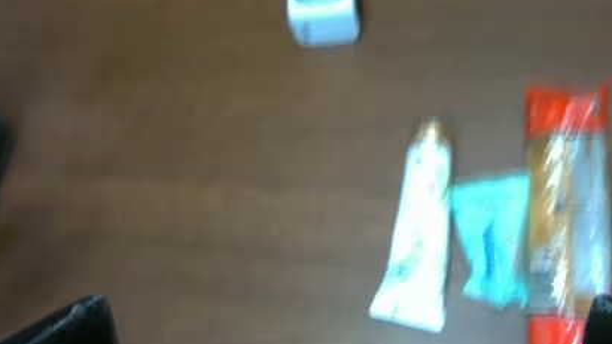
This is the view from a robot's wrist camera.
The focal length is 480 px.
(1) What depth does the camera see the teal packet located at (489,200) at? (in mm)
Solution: 510
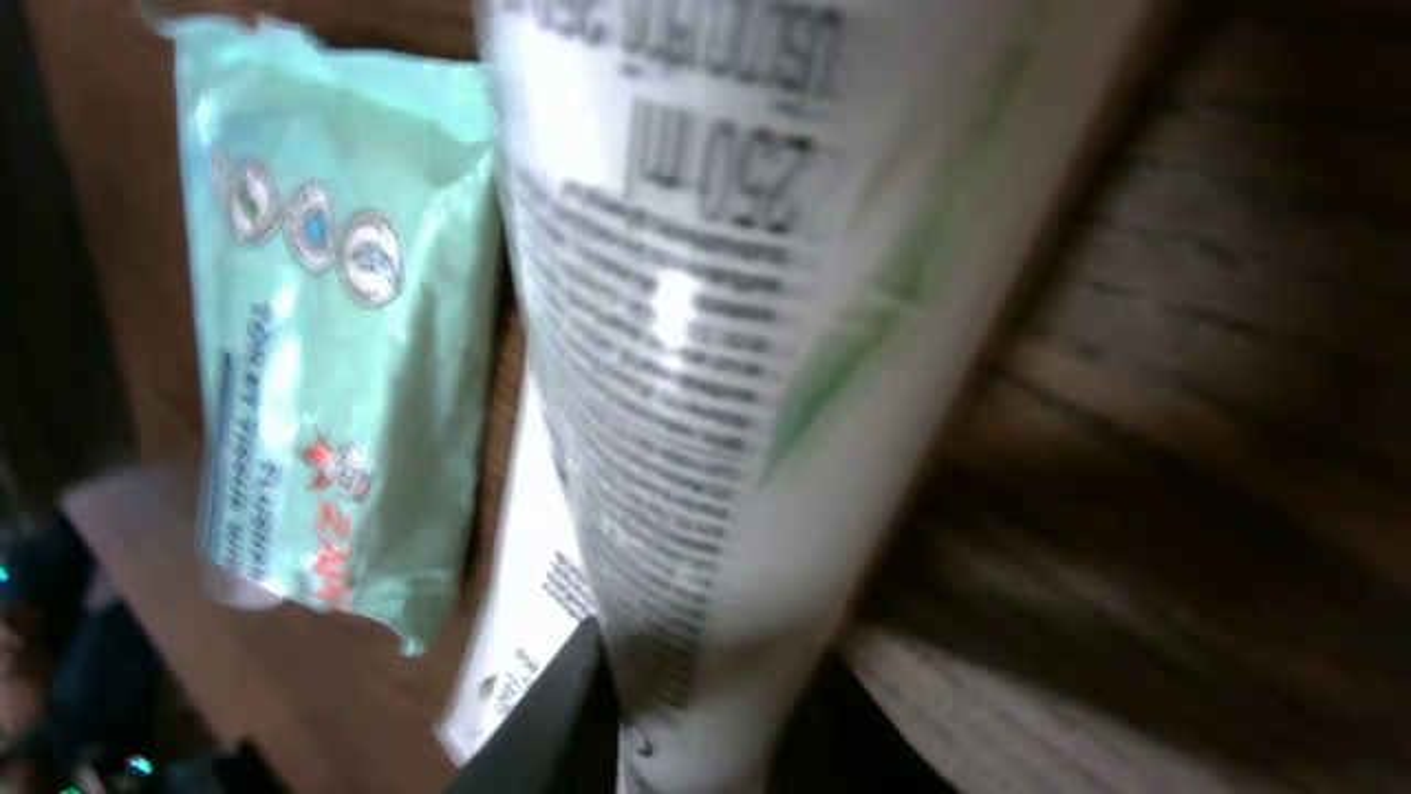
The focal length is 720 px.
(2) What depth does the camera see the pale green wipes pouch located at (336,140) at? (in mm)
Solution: 111
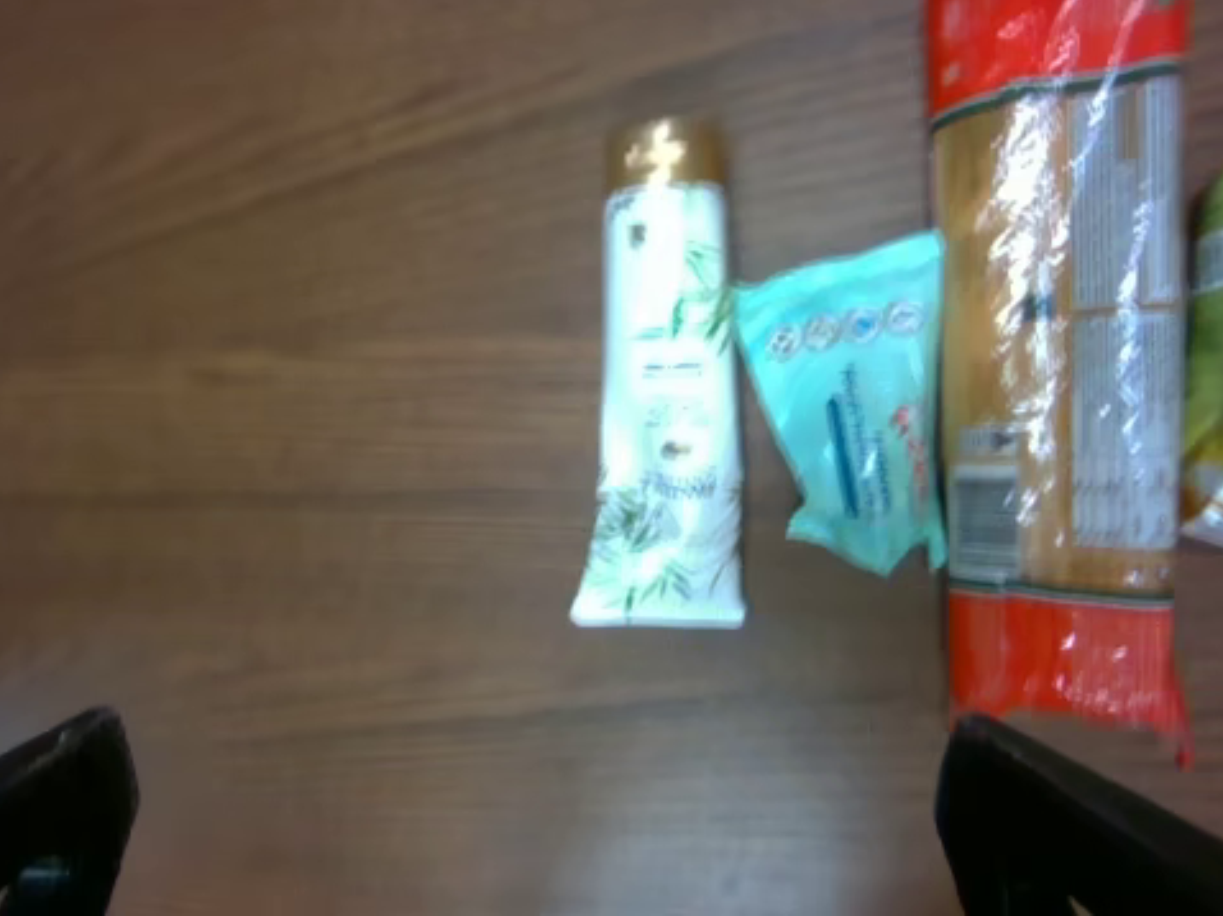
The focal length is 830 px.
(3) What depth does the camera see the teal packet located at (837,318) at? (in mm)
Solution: 325
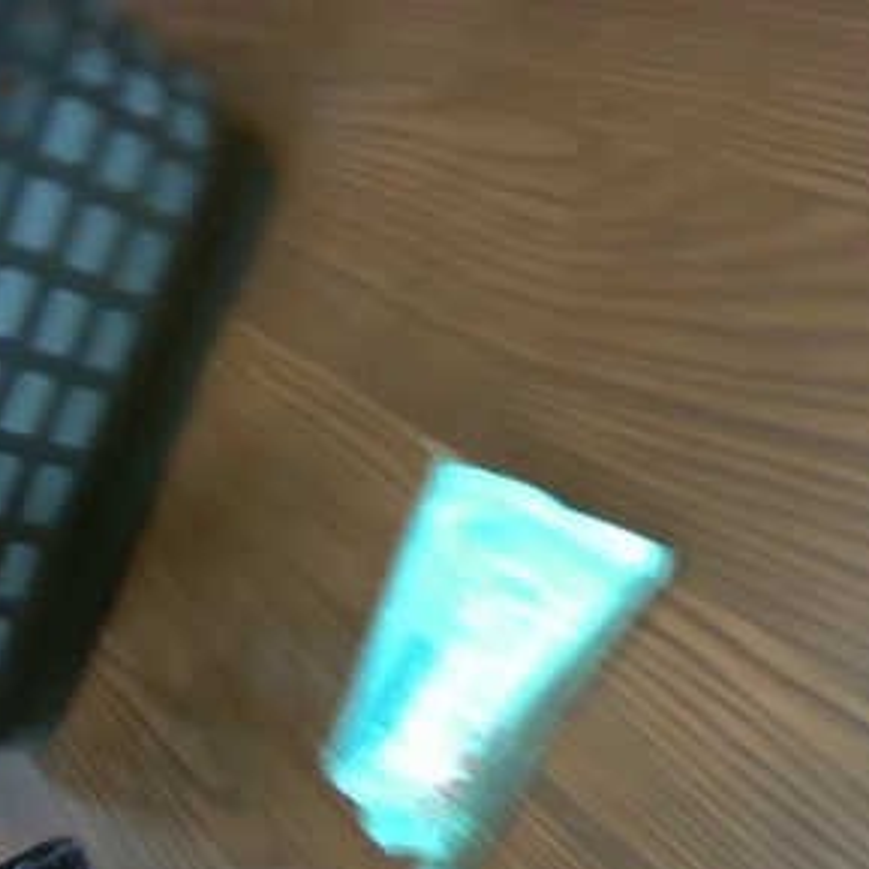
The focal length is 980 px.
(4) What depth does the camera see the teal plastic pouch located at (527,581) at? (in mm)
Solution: 293
